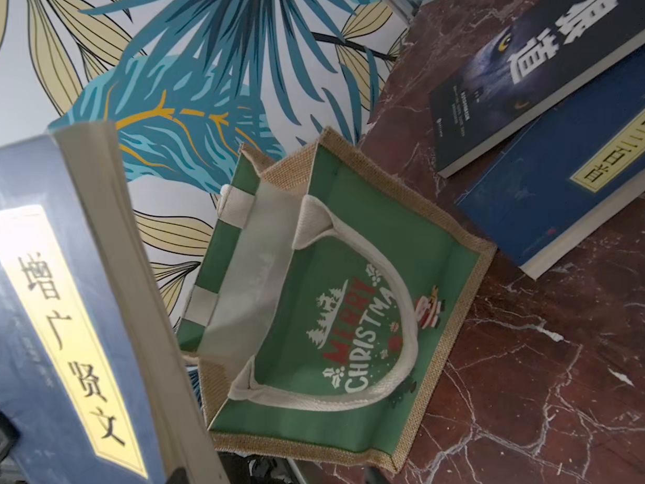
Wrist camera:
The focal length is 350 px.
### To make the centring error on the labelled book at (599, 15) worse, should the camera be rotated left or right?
left

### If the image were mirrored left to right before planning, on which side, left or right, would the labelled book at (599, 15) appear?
left

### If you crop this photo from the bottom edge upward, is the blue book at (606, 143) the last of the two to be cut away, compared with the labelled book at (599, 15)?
no

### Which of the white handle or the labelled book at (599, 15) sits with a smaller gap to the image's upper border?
the labelled book

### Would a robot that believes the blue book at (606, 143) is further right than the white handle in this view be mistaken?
no

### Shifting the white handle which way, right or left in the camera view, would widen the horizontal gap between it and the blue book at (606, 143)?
left

